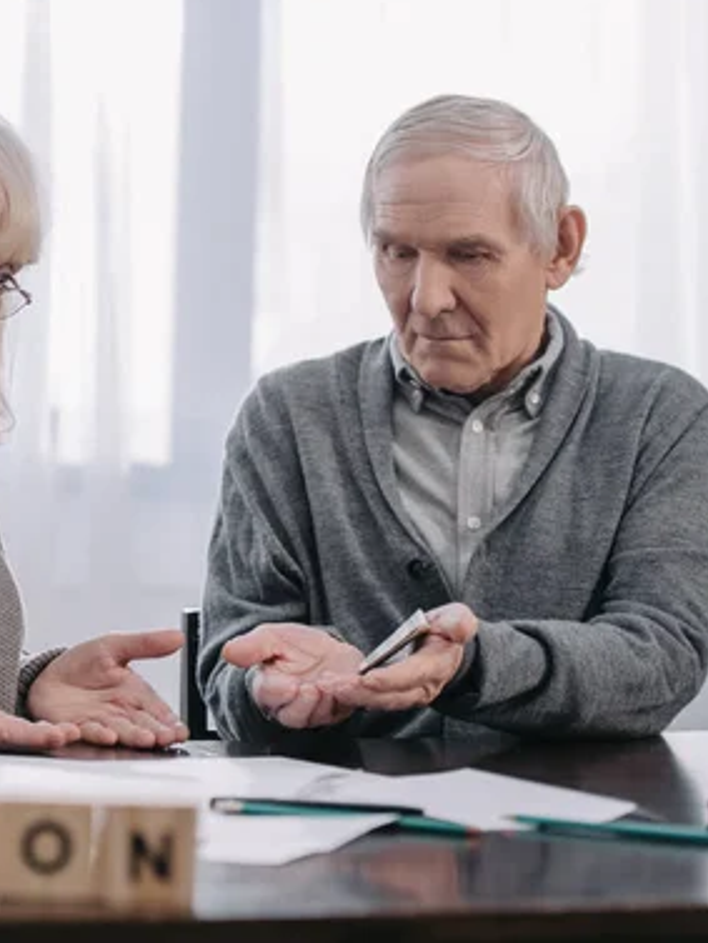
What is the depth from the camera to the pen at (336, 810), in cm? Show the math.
Edges: (213, 801), (477, 830)
Actual span parallel to the image plane: about 17.1 cm
Span in the image = sqrt((477 - 213)^2 + (830 - 801)^2) = 266 px
Focal length: about 1960 px
Distance = focal length * actual span / span in the image = 1960 * 17.1 / 266 = 126.0 cm
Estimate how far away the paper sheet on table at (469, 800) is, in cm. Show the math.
Edges: (304, 787), (635, 808)
Actual span parallel to the image plane: about 23.2 cm
Span in the image = sqrt((635 - 304)^2 + (808 - 787)^2) = 332 px
Distance = focal length * actual span / span in the image = 1960 * 23.2 / 332 = 137.0 cm
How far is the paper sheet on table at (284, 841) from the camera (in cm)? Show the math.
Edges: (201, 815), (395, 819)
Actual span parallel to the image plane: about 11.6 cm
Span in the image = sqrt((395 - 201)^2 + (819 - 815)^2) = 194 px
Distance = focal length * actual span / span in the image = 1960 * 11.6 / 194 = 117.2 cm
